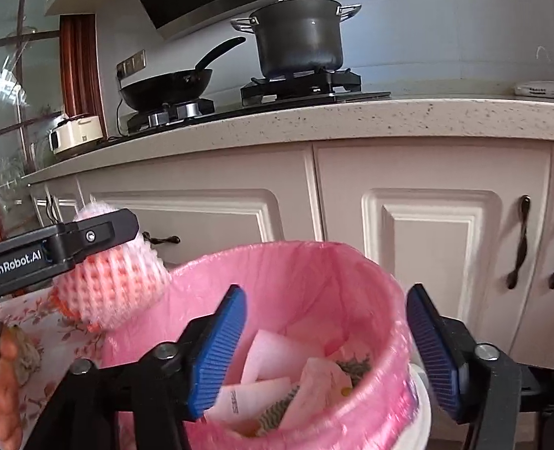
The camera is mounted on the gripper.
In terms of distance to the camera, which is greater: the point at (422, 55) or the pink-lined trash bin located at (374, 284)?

point at (422, 55)

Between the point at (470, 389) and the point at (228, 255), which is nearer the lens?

point at (470, 389)

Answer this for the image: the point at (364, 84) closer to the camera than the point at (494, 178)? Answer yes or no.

No

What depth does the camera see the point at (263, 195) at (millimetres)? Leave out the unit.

453

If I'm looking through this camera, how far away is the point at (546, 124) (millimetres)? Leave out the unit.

205

